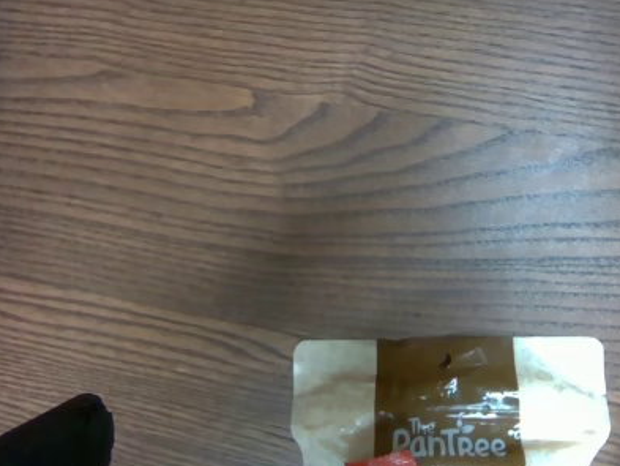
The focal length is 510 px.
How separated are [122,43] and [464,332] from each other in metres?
0.237

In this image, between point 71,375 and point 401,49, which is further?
point 71,375

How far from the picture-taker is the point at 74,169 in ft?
0.984

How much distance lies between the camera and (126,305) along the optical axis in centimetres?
29.6

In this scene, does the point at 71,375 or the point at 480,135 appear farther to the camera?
the point at 71,375

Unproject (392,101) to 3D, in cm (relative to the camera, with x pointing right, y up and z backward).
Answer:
(4.2, 6.6, -25.7)

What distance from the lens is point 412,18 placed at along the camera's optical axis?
253 millimetres

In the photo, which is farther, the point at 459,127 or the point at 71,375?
the point at 71,375

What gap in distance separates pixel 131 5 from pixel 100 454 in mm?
255

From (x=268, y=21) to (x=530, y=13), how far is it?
13.2 centimetres

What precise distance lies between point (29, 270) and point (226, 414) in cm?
13.8

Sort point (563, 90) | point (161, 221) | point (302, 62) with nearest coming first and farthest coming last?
point (563, 90) < point (302, 62) < point (161, 221)

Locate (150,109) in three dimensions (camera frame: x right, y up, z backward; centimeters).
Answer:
(-8.4, 6.6, -28.8)

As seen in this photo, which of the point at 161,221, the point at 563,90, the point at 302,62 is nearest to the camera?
the point at 563,90

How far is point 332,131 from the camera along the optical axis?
0.265 meters

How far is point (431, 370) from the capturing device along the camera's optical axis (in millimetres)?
249

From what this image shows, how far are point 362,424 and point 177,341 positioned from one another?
0.111m

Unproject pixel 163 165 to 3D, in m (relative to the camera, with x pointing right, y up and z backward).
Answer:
(-0.077, 0.036, -0.287)

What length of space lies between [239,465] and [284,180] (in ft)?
0.515

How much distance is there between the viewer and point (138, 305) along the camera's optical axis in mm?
294

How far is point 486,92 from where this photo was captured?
9.67 inches

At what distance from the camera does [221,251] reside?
0.282m

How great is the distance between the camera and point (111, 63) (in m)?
0.292
